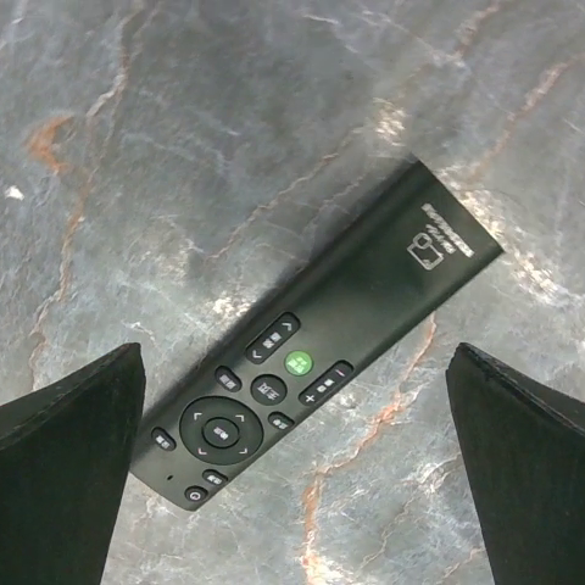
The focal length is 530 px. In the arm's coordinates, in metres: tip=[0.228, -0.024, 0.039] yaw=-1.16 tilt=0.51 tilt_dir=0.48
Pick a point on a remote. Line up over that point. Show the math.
Remote: pixel (413, 249)
Spot straight below the gripper: (299, 322)
Offset right in the picture ≈ 0.034 m
Offset up in the picture ≈ 0.026 m
Picture right, in the arm's axes = (cos(yaw), sin(yaw)) = (cos(-1.16), sin(-1.16)) = (0.399, -0.917)
Picture up, in the arm's axes = (-sin(yaw), cos(yaw)) = (0.917, 0.399)
Move = offset right × picture right + offset up × picture up = 0.034 × (0.399, -0.917) + 0.026 × (0.917, 0.399) = (0.037, -0.021) m
New position = tip + move = (0.228, -0.024) + (0.037, -0.021) = (0.265, -0.045) m
Length of the move = √(0.037² + (-0.021)²) = 0.043 m
Lined up to begin with (within 0.02 m)? 0.043 ≥ 0.02, so no
